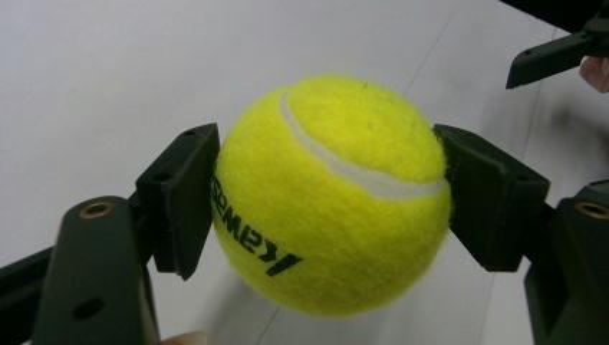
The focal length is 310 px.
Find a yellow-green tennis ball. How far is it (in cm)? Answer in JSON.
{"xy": [331, 190], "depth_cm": 6.8}
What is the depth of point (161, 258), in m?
0.08
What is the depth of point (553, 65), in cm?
18.7
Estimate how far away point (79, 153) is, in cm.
15.9
